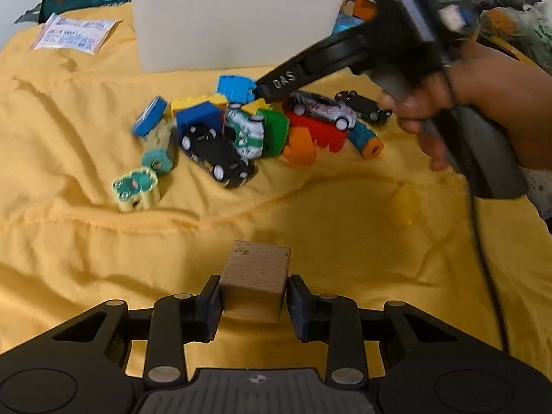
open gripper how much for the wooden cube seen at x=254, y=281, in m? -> 0.028 m
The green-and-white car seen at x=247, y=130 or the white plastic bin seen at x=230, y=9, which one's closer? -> the green-and-white car
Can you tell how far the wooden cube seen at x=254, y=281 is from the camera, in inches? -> 5.1 in
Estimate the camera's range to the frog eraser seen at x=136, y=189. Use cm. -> 19.5 cm
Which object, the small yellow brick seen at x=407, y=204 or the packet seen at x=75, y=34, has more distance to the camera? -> the packet
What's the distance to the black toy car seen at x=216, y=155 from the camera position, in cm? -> 22.3 cm
